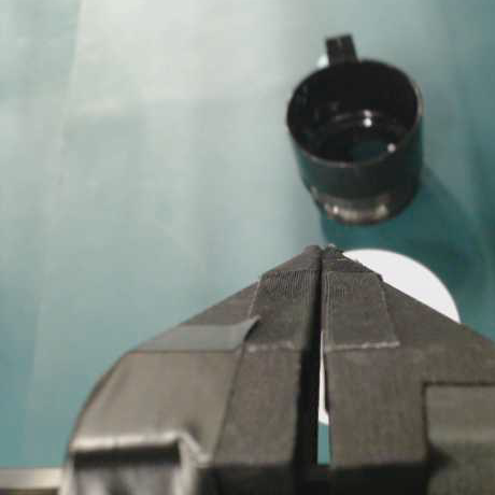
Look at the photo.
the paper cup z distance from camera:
0.301 m.
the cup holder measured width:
0.070 m.
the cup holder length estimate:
0.105 m.
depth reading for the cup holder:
0.417 m.
